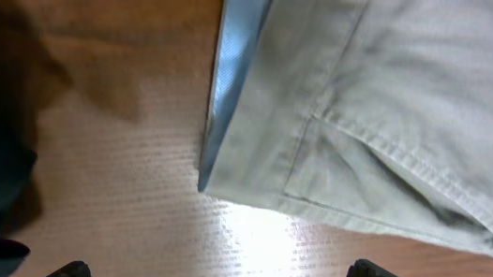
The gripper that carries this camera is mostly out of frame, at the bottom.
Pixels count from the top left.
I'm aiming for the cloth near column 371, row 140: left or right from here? right
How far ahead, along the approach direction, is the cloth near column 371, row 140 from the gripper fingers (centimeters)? 7.7
